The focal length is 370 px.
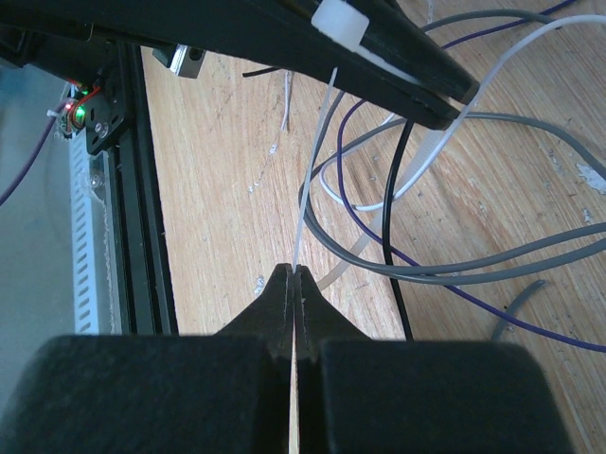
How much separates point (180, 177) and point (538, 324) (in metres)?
0.25

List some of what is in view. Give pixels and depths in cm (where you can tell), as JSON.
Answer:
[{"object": "circuit board", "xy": [83, 112], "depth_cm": 38.9}, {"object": "wires", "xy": [387, 227]}]

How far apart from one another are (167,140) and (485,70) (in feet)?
0.79

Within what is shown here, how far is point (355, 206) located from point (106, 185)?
260 mm

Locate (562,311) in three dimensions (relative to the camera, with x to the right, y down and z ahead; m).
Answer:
(0.096, 0.031, 0.137)

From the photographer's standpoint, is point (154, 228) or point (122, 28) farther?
point (154, 228)

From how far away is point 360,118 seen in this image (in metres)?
0.20

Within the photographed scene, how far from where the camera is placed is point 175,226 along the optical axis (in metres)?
0.28

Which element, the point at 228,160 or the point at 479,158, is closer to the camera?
the point at 479,158

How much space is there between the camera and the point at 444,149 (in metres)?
0.17

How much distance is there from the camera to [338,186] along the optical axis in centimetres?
20.3

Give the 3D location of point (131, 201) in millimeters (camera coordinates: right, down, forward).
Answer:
(-150, -24, 318)

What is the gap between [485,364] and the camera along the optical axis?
33 millimetres

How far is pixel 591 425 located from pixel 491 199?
0.09 meters

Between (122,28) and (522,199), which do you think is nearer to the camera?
(122,28)

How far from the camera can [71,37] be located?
9.5 cm

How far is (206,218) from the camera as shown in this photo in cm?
26.2

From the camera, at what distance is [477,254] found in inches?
6.19
